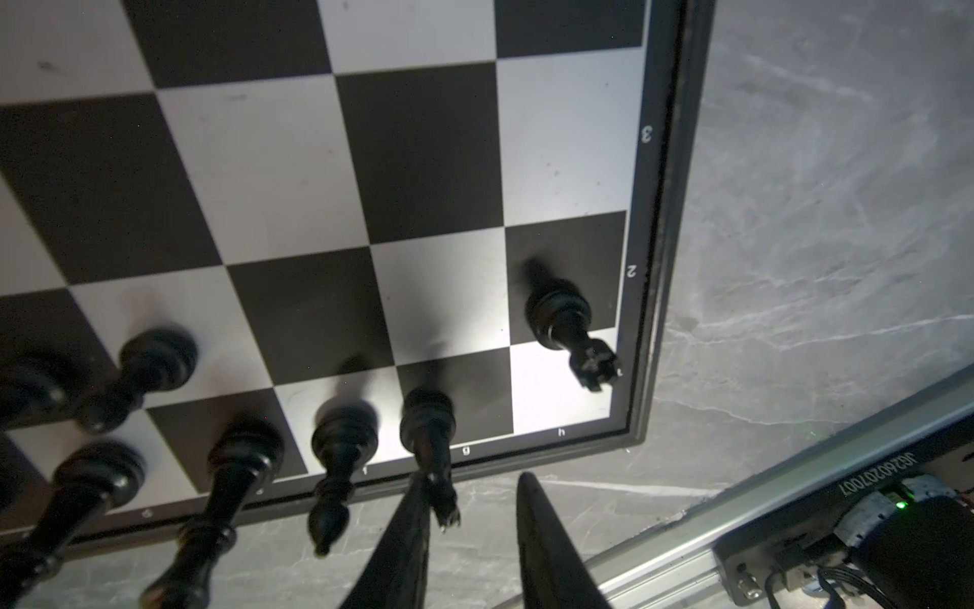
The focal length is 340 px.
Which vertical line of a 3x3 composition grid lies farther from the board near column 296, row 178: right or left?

right

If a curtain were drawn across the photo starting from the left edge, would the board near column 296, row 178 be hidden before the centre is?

yes

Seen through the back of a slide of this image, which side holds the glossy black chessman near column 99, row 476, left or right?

right

